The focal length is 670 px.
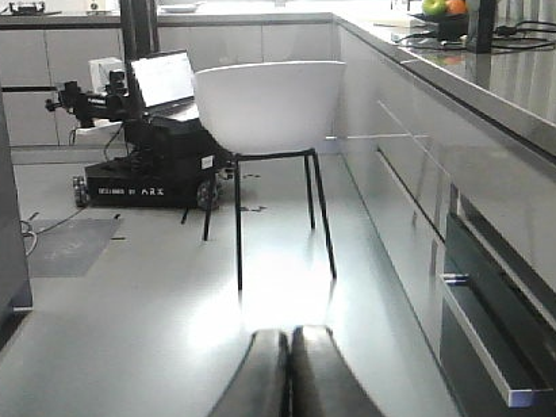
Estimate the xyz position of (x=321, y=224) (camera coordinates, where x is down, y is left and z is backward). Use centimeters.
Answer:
(6.9, -19.1, -296.1)

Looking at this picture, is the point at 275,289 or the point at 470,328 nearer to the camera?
the point at 470,328

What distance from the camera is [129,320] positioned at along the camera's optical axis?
219.0 centimetres

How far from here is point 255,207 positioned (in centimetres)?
321.3

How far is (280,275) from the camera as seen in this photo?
2483 mm

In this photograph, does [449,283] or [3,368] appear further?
[3,368]

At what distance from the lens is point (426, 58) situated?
1.674 m

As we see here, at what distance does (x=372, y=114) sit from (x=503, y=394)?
5.425 feet

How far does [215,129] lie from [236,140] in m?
0.095

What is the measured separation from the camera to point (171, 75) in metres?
3.246

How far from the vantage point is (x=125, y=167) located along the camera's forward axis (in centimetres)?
333.2

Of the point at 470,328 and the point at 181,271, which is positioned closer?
the point at 470,328

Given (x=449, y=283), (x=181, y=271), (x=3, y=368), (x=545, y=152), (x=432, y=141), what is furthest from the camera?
(x=181, y=271)

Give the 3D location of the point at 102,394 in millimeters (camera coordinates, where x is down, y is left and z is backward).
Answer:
(492, 465, -1803)

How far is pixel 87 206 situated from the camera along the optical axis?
10.865ft

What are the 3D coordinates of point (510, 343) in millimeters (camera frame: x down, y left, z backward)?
(237, -409, -1184)

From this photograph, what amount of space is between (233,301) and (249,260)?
337 mm

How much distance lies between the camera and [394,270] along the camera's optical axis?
2499 millimetres

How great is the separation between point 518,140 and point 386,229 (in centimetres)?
144.5

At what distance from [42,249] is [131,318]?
0.797 m

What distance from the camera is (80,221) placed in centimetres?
309.4

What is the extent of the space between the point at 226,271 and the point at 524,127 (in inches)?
65.38

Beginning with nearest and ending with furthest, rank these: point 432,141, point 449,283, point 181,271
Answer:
point 449,283 → point 432,141 → point 181,271
